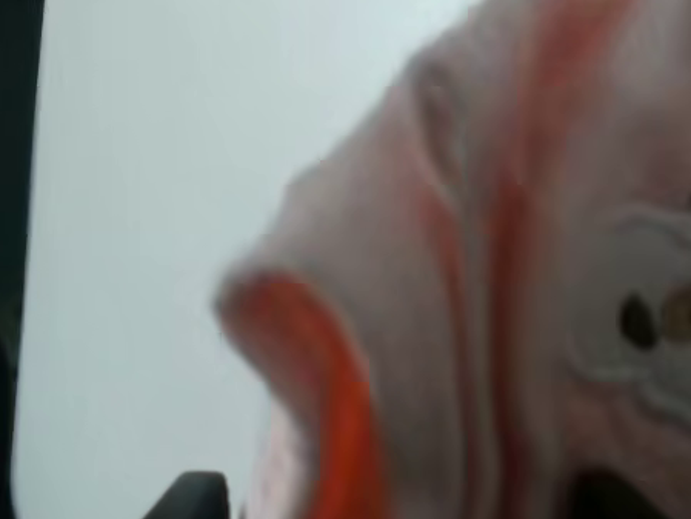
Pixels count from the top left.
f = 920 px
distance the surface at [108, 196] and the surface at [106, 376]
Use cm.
9.0 centimeters.
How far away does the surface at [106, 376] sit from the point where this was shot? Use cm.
47.0 centimeters.
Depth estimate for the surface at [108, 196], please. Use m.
0.464 meters.
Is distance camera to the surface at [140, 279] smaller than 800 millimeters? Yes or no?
Yes.
